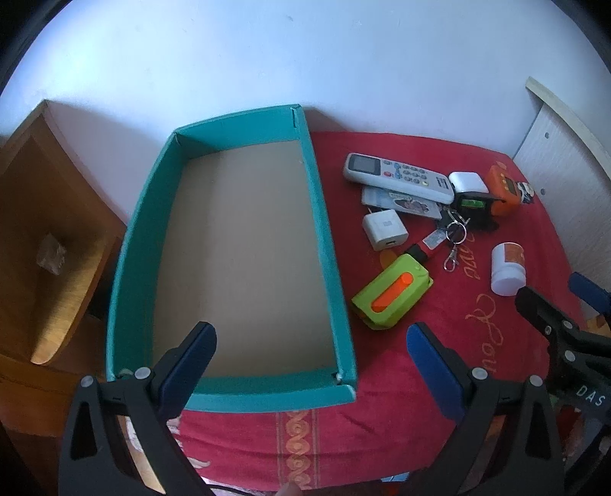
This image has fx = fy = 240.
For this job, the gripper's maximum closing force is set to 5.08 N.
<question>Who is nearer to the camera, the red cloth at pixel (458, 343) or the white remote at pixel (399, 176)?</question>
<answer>It looks like the red cloth is nearer.</answer>
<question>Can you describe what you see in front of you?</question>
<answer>A table covered with a red patterned cloth stands against a pale wall, with an open, empty teal-edged box on its left side. To the right is a cluster of small items, including a white remote, a white charger, some keys on a ring, a small white bottle and a green object with an orange part. Dark gripper arms with blue pads reach in from the bottom and the right.</answer>
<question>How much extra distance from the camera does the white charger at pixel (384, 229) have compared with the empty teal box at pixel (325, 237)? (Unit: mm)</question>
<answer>Depth difference is 38 mm.</answer>
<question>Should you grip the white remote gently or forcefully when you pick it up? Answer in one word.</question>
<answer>Gently</answer>
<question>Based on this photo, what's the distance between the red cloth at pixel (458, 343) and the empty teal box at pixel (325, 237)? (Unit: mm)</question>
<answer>It's about 148 mm.</answer>
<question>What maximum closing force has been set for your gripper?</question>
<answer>The maximum closing force is set to 5.08 N.</answer>
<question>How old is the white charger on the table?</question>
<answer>I can't tell the charger's age from a photo.</answer>
